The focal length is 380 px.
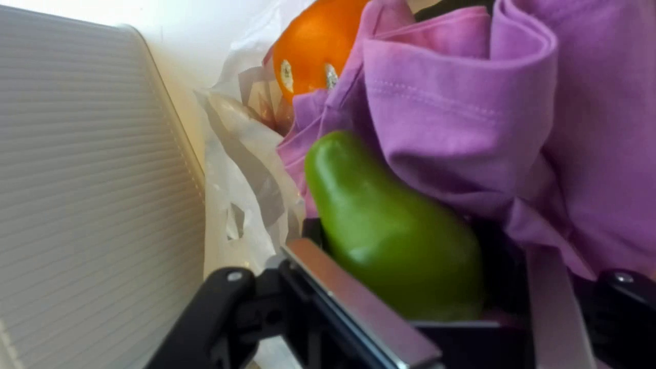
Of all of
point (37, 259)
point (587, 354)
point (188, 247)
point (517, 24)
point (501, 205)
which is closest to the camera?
point (587, 354)

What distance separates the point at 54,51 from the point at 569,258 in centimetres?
27.1

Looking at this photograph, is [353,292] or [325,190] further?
[325,190]

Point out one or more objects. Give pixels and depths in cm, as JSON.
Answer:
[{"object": "orange fruit", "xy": [317, 46], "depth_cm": 19.0}, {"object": "pink-purple cloth", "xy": [456, 102], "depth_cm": 10.0}]

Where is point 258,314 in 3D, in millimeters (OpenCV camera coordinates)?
(-21, 37, 110)

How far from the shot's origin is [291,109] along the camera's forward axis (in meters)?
0.255

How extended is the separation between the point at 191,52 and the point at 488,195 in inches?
9.52

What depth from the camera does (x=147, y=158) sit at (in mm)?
251

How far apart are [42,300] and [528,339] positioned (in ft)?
0.635

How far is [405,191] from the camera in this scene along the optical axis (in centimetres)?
12.8

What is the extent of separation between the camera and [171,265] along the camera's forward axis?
238 millimetres

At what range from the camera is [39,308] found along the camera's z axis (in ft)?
0.547

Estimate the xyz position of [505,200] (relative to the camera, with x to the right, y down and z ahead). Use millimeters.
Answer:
(54, 4, 117)

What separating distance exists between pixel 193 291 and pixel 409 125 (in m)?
0.197

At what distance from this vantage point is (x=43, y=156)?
0.624 ft

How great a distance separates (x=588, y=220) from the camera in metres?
0.121

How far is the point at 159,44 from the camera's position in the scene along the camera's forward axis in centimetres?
28.3

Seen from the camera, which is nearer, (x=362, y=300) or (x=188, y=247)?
(x=362, y=300)
